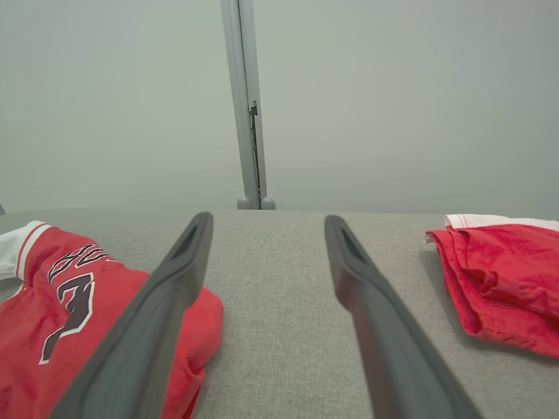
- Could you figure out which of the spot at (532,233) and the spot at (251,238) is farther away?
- The spot at (251,238)
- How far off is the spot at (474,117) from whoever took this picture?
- 608 mm
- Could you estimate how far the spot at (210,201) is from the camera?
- 830 mm
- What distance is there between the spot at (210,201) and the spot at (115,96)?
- 372 mm
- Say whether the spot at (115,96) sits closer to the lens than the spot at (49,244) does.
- Nope
